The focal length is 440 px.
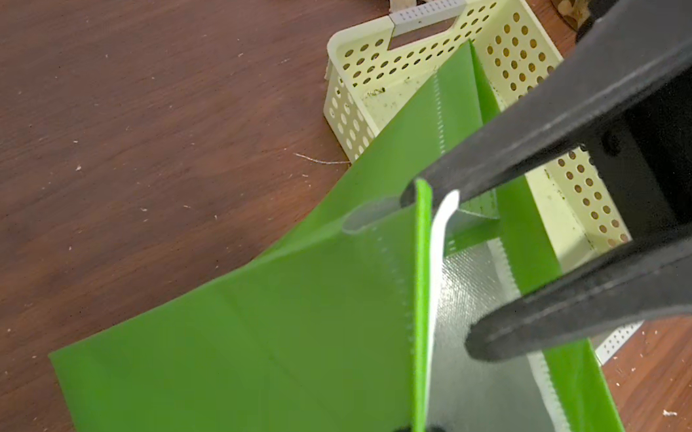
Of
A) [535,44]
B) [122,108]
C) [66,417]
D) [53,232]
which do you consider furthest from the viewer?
[535,44]

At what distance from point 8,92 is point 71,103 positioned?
1.58 inches

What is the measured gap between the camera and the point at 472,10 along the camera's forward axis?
389mm

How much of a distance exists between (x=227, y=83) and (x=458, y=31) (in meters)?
0.220

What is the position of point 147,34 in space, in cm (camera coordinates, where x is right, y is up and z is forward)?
(-16.6, 14.6, 39.3)

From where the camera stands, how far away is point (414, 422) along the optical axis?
70 millimetres

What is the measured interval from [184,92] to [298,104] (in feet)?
0.307

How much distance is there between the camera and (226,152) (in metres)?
0.377

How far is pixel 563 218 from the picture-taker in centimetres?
43.0

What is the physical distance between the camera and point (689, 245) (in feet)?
0.266

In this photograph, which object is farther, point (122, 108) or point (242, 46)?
point (242, 46)

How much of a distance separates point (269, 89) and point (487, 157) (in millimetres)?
337

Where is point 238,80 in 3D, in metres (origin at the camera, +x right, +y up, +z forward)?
(-0.092, 0.112, 0.398)

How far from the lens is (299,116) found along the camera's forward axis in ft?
1.313

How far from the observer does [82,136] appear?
359mm

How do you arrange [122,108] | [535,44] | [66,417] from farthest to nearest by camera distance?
[535,44] → [122,108] → [66,417]

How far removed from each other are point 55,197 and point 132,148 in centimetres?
5.8

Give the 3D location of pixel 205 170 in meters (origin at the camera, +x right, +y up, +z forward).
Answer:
(-0.109, 0.035, 0.369)

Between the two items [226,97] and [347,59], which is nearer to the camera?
[347,59]

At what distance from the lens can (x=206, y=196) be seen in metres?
0.364

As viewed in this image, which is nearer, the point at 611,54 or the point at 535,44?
the point at 611,54

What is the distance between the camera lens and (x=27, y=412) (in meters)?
0.305

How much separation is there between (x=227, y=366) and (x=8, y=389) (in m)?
0.242
